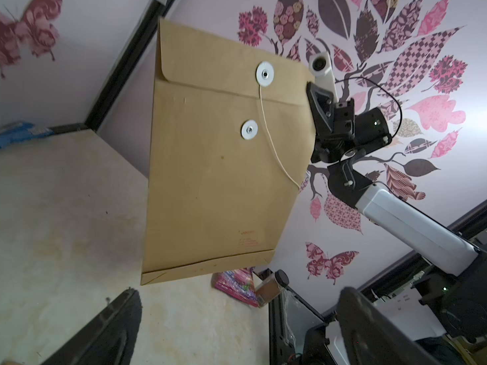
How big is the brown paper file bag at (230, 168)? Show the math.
Physical size ≈ 29.7 cm
Opposite edges: (223, 270), (239, 43)
Size in the image = √((239 - 223)² + (270 - 43)²) = 228 px
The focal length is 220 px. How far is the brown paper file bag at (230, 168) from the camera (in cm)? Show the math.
Distance = focal length × physical size / size in the image = 220 × 29.7 / 228 = 28.7 cm
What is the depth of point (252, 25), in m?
0.586
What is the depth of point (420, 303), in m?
0.367
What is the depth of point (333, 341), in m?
0.442
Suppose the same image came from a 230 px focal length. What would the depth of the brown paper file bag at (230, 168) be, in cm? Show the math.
Distance = focal length × physical size / size in the image = 230 × 29.7 / 228 = 30.0 cm
